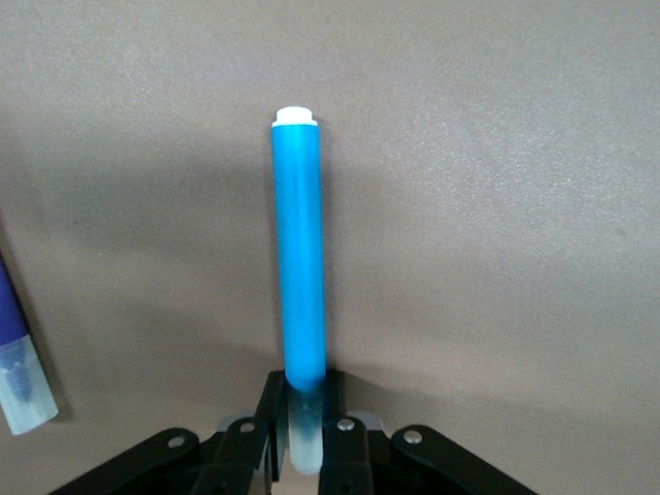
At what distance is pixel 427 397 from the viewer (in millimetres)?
157

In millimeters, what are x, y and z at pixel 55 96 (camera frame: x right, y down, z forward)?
(-100, -55, 143)

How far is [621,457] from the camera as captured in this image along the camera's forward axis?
15.7cm

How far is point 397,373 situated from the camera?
0.156 meters

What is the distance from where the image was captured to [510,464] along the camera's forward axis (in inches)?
6.31

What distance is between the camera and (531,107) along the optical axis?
0.446ft

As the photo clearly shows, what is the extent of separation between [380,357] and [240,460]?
0.071m

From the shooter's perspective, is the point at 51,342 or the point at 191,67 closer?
the point at 191,67

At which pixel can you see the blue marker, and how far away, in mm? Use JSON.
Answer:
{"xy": [299, 259], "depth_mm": 133}

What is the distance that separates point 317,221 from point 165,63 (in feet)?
0.255

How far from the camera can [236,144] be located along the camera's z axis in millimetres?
143

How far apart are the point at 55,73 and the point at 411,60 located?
12.7cm

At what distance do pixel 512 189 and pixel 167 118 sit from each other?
12.6 centimetres

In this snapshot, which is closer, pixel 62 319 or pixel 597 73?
pixel 597 73

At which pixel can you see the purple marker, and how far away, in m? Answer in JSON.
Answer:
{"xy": [19, 371], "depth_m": 0.154}

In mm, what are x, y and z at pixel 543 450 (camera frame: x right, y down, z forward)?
(85, 81, 159)

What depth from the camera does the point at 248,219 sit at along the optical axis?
0.484 ft

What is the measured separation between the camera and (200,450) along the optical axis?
0.113m
